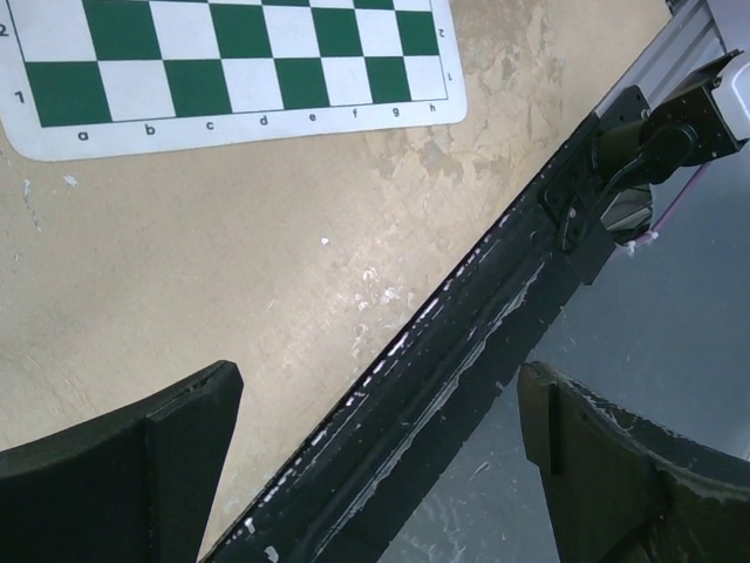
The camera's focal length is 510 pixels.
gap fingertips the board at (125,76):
0.286 meters.
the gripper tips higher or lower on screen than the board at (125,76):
Lower.
